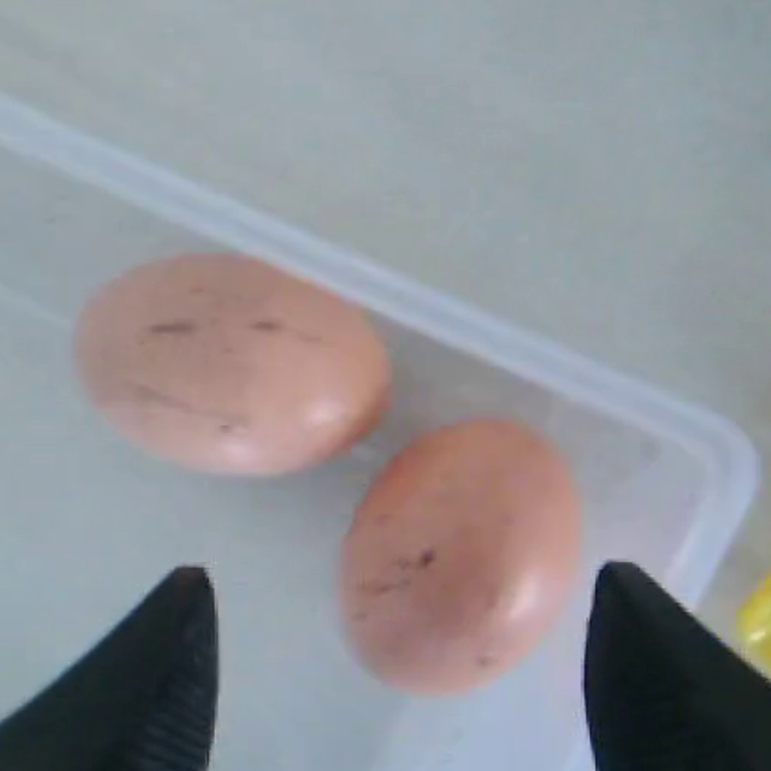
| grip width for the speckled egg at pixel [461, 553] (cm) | 4.4 |
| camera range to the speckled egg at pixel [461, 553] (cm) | 15.9 |
